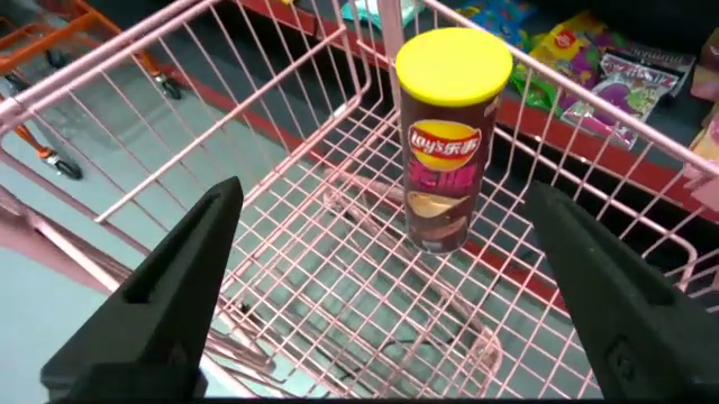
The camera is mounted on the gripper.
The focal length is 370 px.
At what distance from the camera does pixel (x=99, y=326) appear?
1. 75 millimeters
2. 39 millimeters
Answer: 1.
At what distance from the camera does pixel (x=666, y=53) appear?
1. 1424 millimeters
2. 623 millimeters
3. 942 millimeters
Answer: 2.
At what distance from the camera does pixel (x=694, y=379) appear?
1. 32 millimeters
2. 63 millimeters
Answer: 2.
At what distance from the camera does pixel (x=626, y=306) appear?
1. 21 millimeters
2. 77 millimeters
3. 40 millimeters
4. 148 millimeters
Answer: 2.
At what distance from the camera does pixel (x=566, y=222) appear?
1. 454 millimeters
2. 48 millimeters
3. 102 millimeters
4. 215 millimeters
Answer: 3.
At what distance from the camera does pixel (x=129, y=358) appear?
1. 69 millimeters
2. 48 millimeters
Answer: 1.
